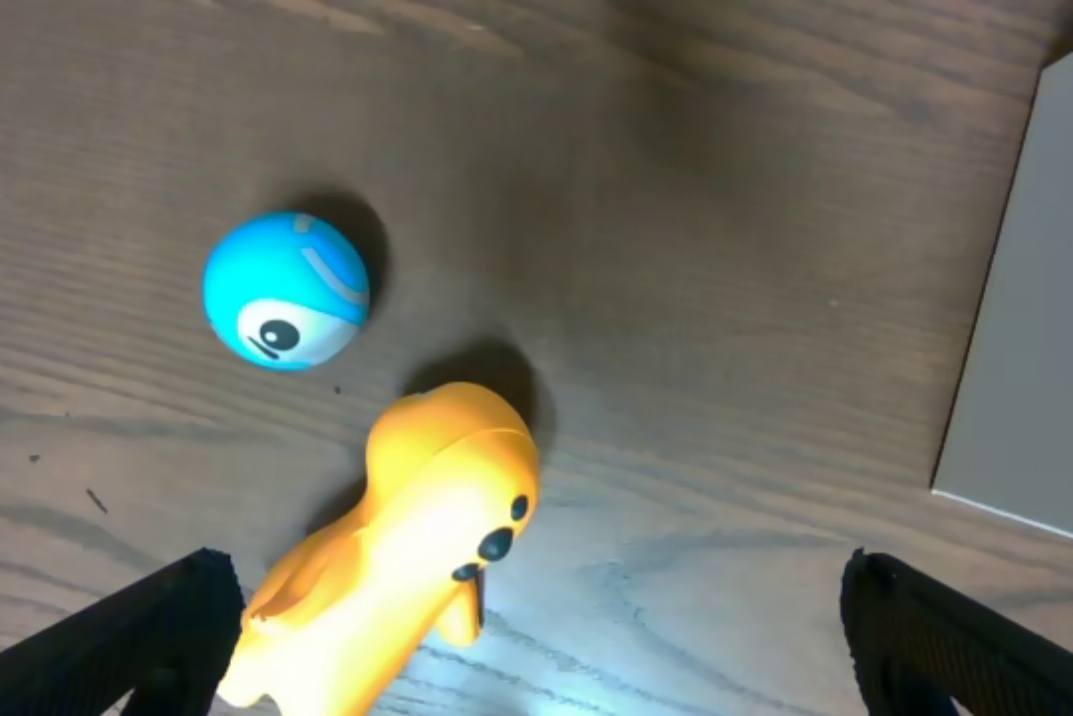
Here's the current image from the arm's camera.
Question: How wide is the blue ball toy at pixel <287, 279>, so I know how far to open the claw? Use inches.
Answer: Somewhere near 2.2 in.

